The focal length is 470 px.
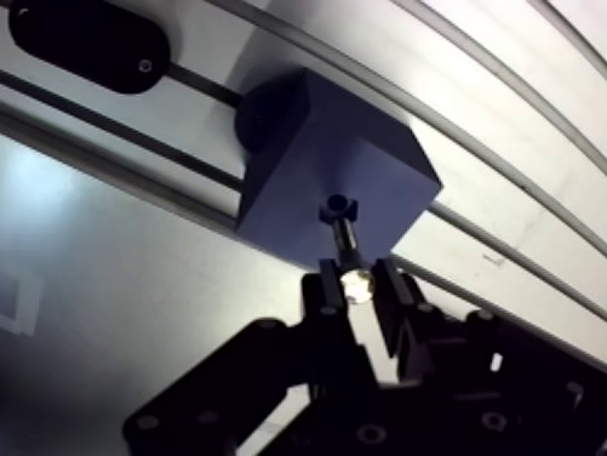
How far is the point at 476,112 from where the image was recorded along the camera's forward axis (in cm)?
26.6

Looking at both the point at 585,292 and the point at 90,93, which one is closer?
the point at 90,93

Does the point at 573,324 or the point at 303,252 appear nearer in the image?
the point at 303,252

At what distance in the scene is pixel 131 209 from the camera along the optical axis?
28.6 centimetres

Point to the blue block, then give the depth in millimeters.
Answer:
(296,146), 202 millimeters

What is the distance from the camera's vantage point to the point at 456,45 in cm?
24.5

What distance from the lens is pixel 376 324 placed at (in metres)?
0.36

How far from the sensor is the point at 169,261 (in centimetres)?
31.2

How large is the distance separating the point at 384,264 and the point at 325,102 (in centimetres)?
8.7

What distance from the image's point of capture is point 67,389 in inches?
16.04

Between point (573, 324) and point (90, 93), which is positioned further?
point (573, 324)

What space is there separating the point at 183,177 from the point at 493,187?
0.21m

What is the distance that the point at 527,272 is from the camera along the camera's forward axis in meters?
0.34

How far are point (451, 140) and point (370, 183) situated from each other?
0.10m

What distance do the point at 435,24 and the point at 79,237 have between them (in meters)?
0.27

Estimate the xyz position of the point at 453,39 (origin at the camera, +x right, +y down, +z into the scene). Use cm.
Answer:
(8.9, -11.0, 24.7)

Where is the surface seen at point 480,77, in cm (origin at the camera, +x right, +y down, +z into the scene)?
(10.6, -8.9, 25.3)

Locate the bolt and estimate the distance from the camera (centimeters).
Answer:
(347,246), 18.7 centimeters

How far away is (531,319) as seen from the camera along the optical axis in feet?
1.23
